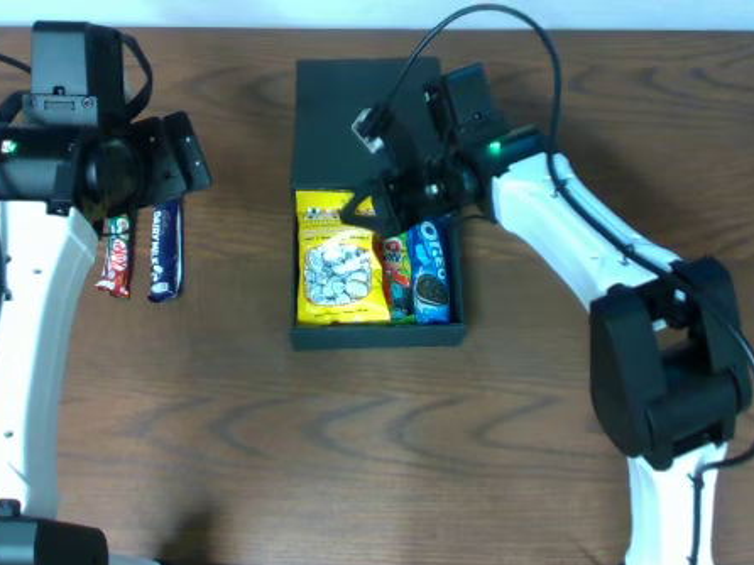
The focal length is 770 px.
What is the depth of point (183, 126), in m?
0.667
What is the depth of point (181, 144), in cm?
66.3
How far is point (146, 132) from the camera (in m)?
0.640
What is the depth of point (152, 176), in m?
0.646
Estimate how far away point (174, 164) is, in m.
0.646
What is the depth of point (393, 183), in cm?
78.2
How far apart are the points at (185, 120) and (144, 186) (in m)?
0.075
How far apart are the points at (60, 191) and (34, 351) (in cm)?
9.6
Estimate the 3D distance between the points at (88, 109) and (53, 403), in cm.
19.9
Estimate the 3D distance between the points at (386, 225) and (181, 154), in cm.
22.1
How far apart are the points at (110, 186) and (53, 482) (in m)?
0.189
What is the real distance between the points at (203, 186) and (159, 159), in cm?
4.4
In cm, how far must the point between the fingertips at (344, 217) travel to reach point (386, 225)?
9.6
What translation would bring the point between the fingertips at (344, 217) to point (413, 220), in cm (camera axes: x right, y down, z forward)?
7.5, 1.1, -7.0
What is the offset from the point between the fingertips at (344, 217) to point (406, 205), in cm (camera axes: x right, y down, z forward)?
6.8, -0.3, -7.9
